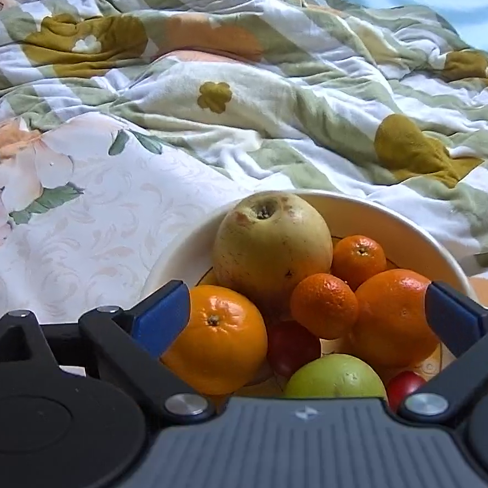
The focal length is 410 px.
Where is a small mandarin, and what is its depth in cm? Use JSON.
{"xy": [324, 306], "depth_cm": 19.7}
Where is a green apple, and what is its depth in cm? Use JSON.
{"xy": [334, 378], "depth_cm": 16.9}
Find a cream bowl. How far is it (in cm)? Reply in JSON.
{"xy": [408, 225], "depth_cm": 26.5}
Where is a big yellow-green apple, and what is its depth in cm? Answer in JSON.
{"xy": [271, 244], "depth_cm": 21.2}
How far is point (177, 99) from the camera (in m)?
0.695
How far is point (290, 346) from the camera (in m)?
0.202
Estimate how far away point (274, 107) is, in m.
0.690
